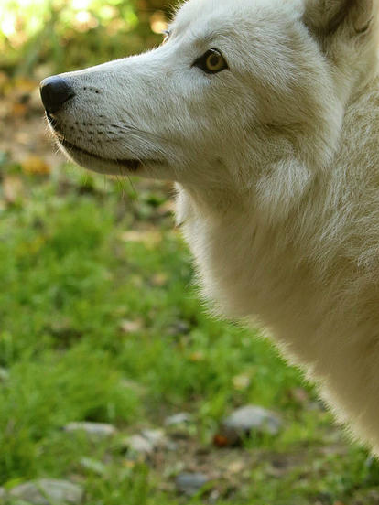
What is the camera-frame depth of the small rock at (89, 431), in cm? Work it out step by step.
Edges: (63, 428), (115, 433)
Real size parallel to the image plane ≈ 25.9 cm
Apparent size = √((115 − 63)² + (433 − 428)²) = 52 px
Focal length ≈ 850 px
Distance from the camera = focal length × real size ÷ apparent size = 850 × 25.9 ÷ 52 = 423.4 cm
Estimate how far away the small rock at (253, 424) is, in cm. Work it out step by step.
Edges: (216, 436), (282, 423)
Real size parallel to the image plane ≈ 35.3 cm
Apparent size = √((282 − 216)² + (436 − 423)²) = 67 px
Distance from the camera = focal length × real size ÷ apparent size = 850 × 35.3 ÷ 67 = 447.8 cm
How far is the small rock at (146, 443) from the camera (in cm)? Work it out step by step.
Edges: (127, 450), (165, 434)
Real size parallel to the image plane ≈ 20.9 cm
Apparent size = √((165 − 127)² + (450 − 434)²) = 41 px
Distance from the camera = focal length × real size ÷ apparent size = 850 × 20.9 ÷ 41 = 433.3 cm
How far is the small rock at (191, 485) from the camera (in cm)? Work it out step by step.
Edges: (174, 481), (209, 481)
Real size parallel to the image plane ≈ 16.5 cm
Apparent size = 209 − 174 = 35 px
Distance from the camera = focal length × real size ÷ apparent size = 850 × 16.5 ÷ 35 = 400.7 cm
